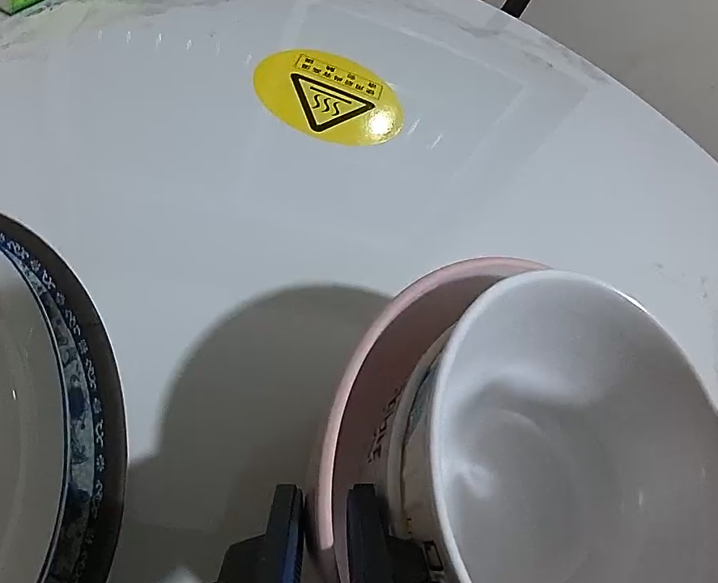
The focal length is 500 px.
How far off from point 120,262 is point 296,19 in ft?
0.826

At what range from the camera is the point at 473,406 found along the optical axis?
15.1cm

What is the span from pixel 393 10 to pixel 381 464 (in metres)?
0.422

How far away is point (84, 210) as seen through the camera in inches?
7.80

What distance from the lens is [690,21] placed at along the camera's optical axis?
3.107 ft

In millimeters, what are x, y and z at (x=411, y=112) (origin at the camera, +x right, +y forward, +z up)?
(36, 321, 122)

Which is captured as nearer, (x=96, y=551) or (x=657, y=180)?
(x=96, y=551)

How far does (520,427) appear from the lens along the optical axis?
0.515 feet

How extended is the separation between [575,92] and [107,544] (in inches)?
21.69

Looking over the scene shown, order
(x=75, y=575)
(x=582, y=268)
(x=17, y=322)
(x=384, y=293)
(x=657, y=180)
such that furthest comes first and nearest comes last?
(x=657, y=180) → (x=582, y=268) → (x=384, y=293) → (x=17, y=322) → (x=75, y=575)

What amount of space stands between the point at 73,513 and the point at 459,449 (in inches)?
4.64

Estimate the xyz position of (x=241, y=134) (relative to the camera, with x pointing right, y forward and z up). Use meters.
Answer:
(-0.061, 0.254, 0.086)

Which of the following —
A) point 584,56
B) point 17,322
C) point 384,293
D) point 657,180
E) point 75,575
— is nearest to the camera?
point 75,575

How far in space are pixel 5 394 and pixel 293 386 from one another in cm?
11.1

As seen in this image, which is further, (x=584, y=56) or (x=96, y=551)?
(x=584, y=56)

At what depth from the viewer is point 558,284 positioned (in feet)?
0.444

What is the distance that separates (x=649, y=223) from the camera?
0.391m

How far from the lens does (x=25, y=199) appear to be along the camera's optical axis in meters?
0.190

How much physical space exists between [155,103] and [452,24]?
320mm

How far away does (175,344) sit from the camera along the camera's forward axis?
0.184m

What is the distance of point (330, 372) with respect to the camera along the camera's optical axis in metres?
0.203

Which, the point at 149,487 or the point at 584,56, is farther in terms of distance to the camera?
the point at 584,56

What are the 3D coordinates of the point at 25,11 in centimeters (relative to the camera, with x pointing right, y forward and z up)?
(-22.9, 25.7, 21.5)
